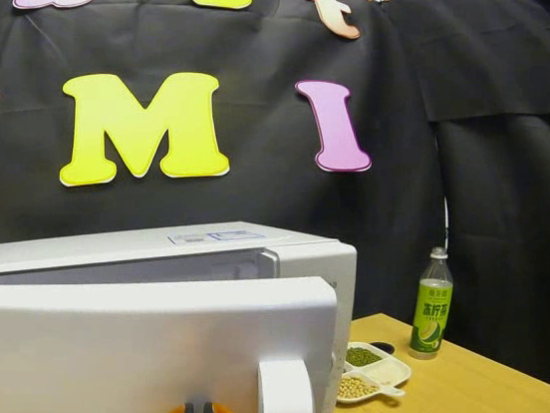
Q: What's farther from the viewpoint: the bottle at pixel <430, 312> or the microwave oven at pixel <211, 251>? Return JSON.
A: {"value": "bottle"}
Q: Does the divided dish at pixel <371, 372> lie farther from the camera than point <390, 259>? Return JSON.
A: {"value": false}
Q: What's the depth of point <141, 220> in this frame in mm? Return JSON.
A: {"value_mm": 619}
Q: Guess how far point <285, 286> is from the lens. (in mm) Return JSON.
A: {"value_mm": 140}
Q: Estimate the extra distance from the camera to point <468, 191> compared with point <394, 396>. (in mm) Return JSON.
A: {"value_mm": 490}
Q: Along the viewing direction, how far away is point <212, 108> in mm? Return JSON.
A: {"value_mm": 724}
